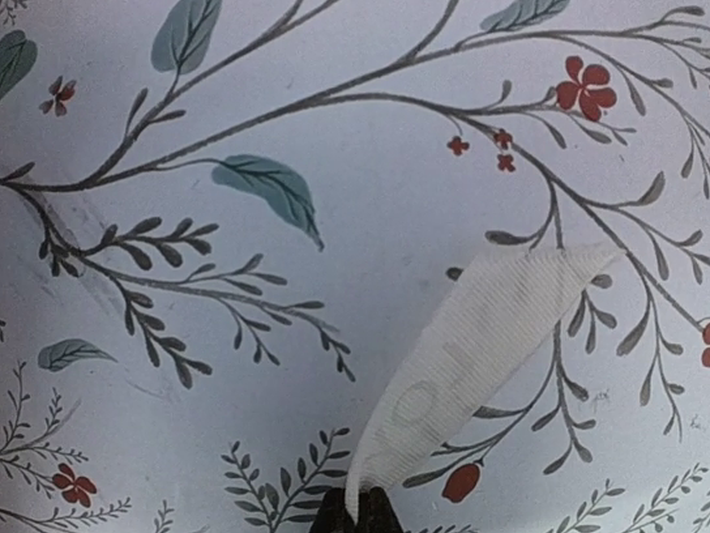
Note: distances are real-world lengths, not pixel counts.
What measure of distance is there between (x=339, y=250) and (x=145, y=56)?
6.4cm

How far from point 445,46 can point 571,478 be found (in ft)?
0.34

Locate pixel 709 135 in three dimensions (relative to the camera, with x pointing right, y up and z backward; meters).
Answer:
(0.091, 0.034, -0.086)

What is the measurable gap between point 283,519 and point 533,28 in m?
0.13

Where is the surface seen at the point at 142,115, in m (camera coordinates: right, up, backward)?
(-0.047, 0.034, -0.088)

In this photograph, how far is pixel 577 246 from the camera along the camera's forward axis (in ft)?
0.29

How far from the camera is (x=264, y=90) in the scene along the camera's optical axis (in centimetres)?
8.7

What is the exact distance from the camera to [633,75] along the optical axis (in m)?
0.09

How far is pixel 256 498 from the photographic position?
0.305 feet

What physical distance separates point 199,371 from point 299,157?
0.05 m

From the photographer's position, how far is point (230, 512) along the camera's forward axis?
3.68 inches

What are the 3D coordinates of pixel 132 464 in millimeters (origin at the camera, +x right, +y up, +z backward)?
(-55, -49, -93)

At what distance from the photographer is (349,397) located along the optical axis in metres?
0.09

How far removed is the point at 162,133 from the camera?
8.8 centimetres

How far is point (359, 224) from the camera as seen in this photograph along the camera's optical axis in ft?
0.29

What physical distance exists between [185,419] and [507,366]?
7.2 centimetres

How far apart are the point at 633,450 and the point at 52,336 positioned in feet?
0.49

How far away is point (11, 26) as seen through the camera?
87 mm
